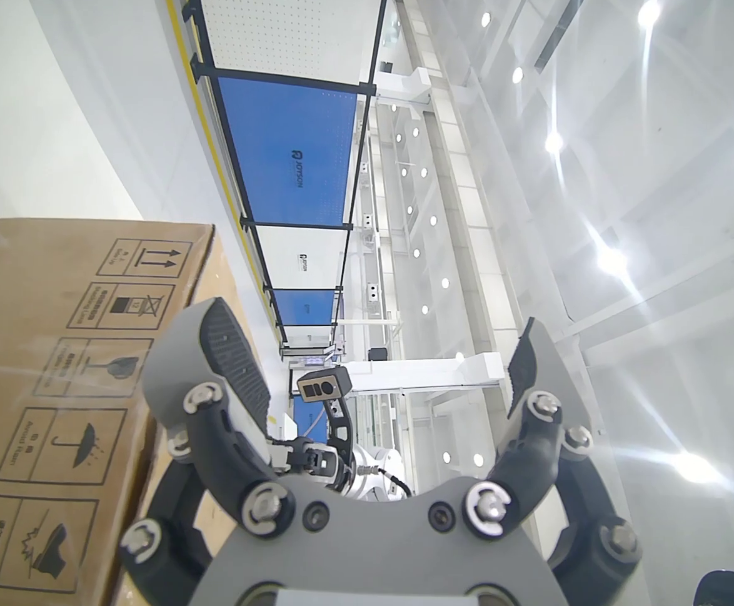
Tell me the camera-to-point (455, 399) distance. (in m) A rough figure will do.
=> 9.0 m
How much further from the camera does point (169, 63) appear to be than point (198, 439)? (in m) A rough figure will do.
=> 1.5 m
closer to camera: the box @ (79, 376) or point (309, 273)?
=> the box @ (79, 376)
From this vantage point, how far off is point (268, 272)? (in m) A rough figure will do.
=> 4.0 m
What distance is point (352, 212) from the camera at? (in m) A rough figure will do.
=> 3.1 m
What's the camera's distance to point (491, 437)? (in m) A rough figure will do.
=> 7.8 m
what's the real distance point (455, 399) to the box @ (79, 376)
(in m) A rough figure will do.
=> 9.7 m
